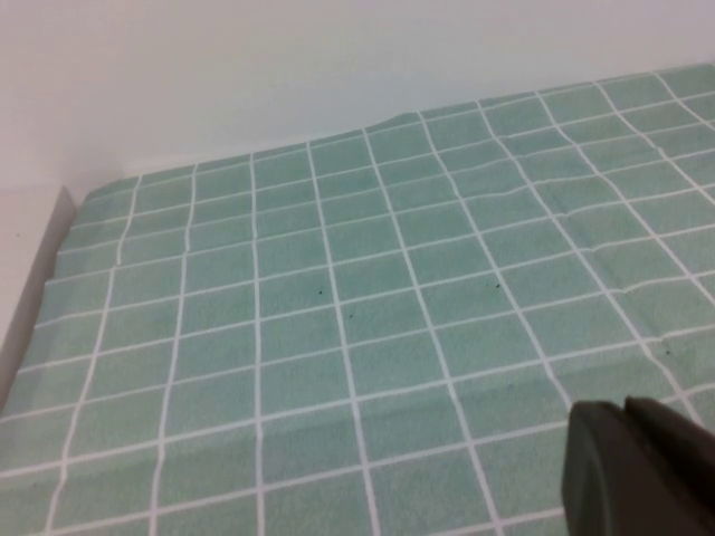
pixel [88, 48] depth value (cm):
47
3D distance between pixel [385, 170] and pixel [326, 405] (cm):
22
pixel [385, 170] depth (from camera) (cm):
48
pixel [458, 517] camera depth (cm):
26
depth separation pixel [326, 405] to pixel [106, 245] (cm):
14
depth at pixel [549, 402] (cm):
30
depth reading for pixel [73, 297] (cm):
41
